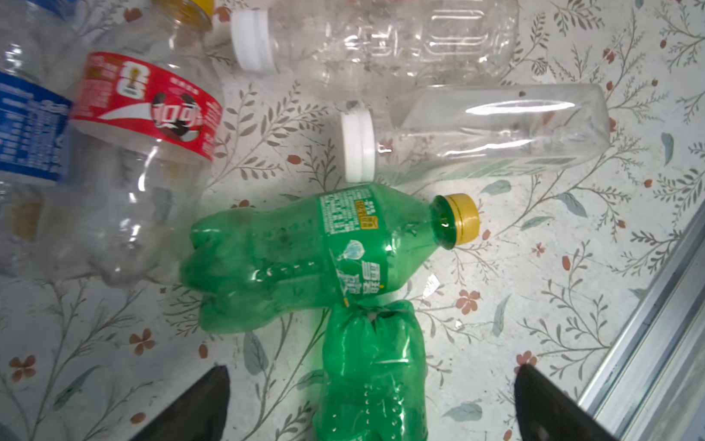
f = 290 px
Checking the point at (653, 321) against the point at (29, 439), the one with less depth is the point at (29, 439).
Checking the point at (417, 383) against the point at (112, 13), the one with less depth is the point at (417, 383).
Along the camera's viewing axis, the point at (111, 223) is 14.3 centimetres out.
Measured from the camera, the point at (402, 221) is 15.3 centimetres away.
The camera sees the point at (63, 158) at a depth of 14.5 centimetres.
